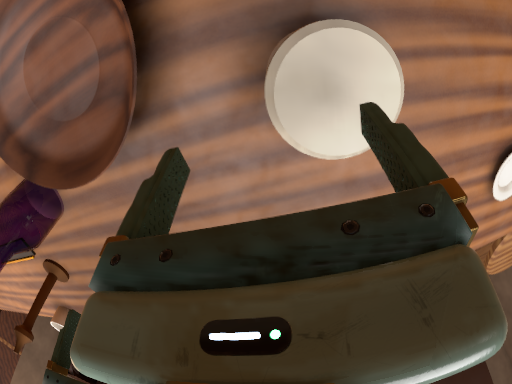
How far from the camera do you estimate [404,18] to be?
0.188 meters

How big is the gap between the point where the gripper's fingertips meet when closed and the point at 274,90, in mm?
39

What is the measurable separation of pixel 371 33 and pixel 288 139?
100 mm

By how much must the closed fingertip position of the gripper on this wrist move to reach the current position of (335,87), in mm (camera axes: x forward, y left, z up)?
(12, -47, 40)

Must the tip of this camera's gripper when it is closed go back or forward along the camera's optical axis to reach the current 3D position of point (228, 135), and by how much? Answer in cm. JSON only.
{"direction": "forward", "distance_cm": 11.9}

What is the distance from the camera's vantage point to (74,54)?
19.9cm

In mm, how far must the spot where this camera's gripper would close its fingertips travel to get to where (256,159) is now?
136

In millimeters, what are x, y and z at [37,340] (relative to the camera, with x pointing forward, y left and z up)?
(1686, 2315, -1573)

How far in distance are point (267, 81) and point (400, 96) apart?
0.328ft

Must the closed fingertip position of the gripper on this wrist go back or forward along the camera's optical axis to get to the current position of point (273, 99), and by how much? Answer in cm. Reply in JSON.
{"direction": "forward", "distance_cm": 1.8}

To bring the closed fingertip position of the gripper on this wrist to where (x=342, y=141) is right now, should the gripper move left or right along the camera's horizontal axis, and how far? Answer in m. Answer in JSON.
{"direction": "right", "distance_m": 0.058}

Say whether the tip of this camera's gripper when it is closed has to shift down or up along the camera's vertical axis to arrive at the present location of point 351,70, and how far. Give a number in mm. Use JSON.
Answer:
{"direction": "up", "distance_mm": 51}

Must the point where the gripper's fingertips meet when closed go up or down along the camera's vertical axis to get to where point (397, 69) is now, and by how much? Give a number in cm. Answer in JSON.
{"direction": "up", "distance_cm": 5.6}

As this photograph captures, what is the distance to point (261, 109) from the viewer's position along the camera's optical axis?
0.827 feet

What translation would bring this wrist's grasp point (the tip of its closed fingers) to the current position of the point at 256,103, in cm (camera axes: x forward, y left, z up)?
(9.9, 0.7, 5.7)

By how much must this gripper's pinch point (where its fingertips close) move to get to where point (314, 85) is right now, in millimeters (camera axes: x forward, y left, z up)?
(12, -32, 40)

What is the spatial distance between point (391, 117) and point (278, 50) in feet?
0.321

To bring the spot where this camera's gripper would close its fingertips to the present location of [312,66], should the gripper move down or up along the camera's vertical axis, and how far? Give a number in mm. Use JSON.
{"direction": "up", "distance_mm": 51}

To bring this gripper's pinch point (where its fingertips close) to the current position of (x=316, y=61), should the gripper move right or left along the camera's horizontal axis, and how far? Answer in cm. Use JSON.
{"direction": "right", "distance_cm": 3.2}

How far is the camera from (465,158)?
0.278m
